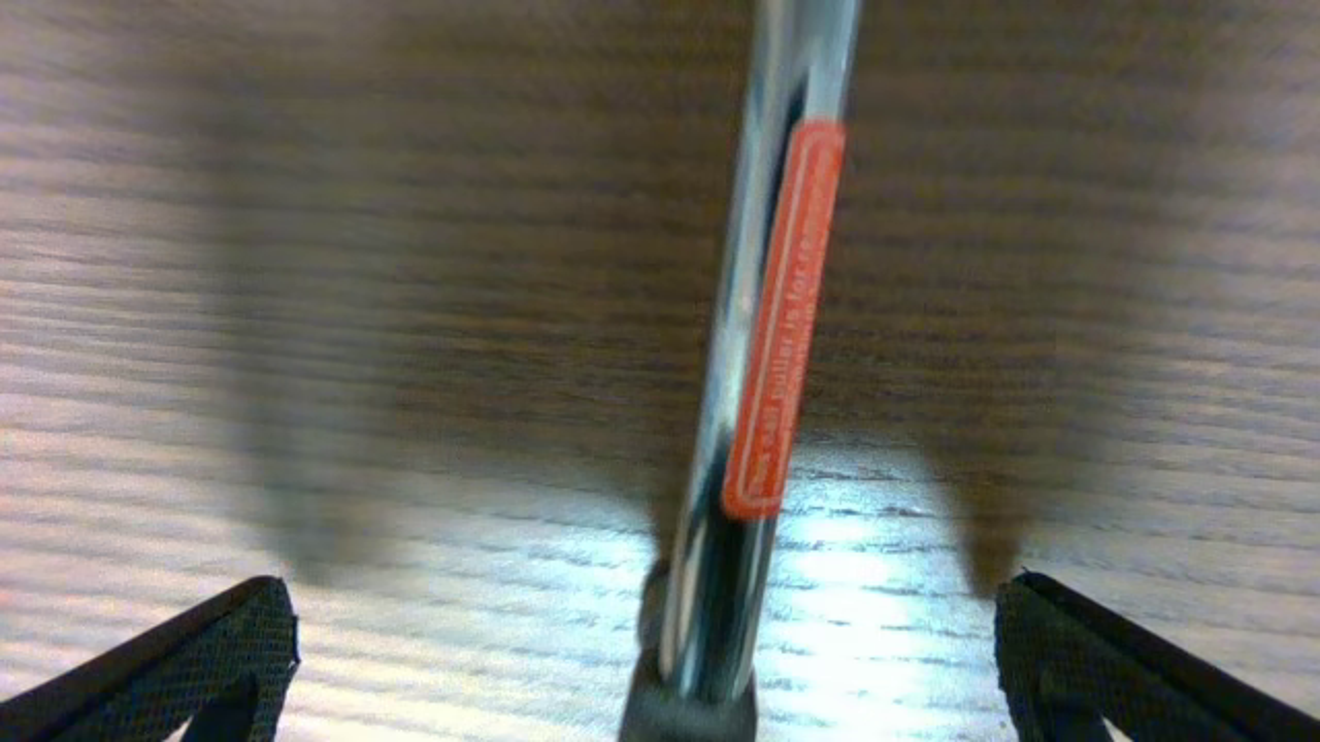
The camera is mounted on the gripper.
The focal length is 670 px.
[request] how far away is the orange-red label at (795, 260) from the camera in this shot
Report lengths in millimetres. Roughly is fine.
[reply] 61 millimetres.
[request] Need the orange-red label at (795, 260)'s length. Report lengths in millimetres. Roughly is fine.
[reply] 38 millimetres.
